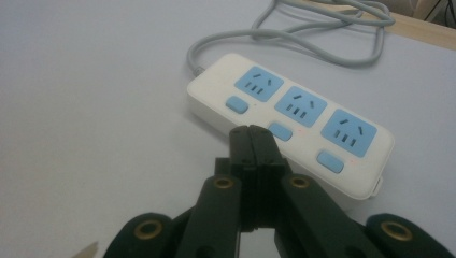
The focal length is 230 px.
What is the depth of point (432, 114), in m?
0.227
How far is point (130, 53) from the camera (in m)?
0.279
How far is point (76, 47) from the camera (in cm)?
28.5
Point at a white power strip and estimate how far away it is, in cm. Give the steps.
Position in the image: (338, 145)
Endpoints: (198, 76), (382, 170)
Size in pixels = √((382 − 198)² + (170 − 76)²) = 207 px
Actual size ≈ 16.4 cm
Depth = focal length × actual size ÷ size in pixels = 230 × 16.4 ÷ 207 = 18.2 cm
